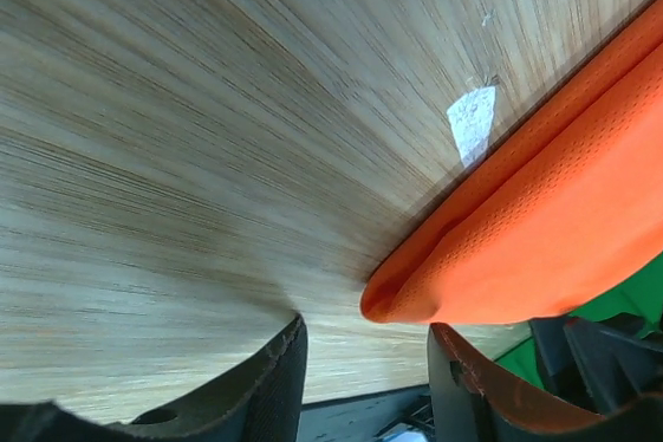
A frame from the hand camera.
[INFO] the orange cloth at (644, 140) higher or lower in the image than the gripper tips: higher
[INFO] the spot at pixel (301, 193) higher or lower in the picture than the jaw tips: higher
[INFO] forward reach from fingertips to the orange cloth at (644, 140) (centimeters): 2.5
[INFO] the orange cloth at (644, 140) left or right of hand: right
